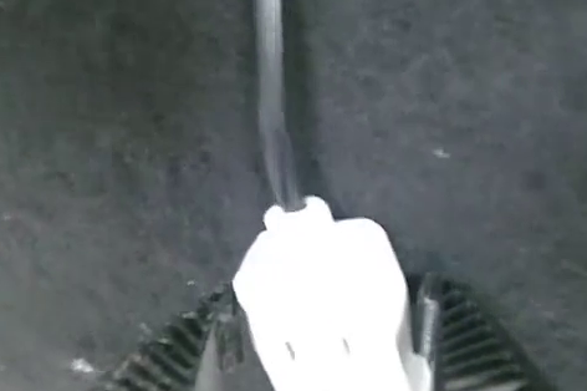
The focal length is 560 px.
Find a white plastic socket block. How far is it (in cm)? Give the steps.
Location: (321, 288)
Endpoints: (262, 362), (408, 311)
Span in the image = √((408 − 262)² + (362 − 311)²) = 155 px
Physical span ≈ 3.2 cm
Depth = focal length × physical span / span in the image = 560 × 3.2 / 155 = 11.6 cm
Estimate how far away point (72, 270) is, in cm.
14.3
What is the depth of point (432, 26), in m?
0.091
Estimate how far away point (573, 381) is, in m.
0.121
